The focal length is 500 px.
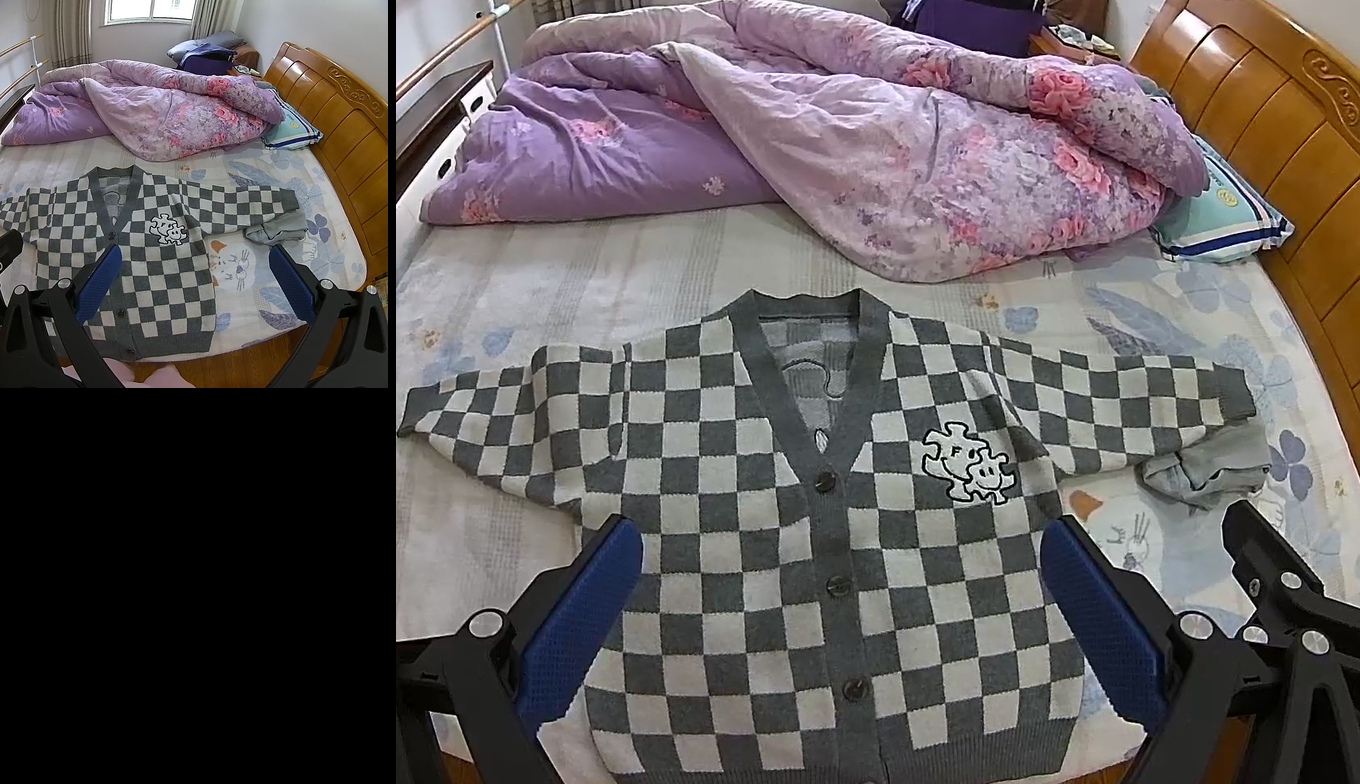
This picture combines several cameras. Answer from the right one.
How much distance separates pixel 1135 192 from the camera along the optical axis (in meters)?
0.818

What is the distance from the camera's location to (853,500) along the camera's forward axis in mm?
564

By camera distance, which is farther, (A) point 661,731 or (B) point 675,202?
(B) point 675,202

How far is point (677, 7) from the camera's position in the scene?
0.962m

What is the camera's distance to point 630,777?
0.367 meters

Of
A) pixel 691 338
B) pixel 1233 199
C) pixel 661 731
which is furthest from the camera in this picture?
pixel 1233 199

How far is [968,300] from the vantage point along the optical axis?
789 millimetres

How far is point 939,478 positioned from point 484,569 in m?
0.605

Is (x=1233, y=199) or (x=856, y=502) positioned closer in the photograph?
(x=856, y=502)

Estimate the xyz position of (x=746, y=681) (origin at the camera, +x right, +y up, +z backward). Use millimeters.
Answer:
(-134, -309, -450)

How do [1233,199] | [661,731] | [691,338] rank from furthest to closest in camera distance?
[1233,199] → [691,338] → [661,731]

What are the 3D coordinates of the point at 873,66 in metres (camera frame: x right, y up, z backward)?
(0.003, 0.715, -0.929)

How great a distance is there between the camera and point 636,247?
758mm

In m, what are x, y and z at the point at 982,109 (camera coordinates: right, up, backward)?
(0.208, 0.538, -0.831)

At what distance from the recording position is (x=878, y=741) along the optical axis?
0.438 m

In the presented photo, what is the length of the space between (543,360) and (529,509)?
0.199 meters

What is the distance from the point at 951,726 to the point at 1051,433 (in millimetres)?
399

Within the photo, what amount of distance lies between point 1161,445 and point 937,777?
0.534 metres

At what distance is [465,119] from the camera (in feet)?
4.441

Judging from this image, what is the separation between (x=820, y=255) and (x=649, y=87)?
59.4 centimetres

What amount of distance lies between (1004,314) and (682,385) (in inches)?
19.84

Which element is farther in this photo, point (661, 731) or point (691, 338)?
point (691, 338)

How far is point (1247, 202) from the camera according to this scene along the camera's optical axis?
3.031 ft
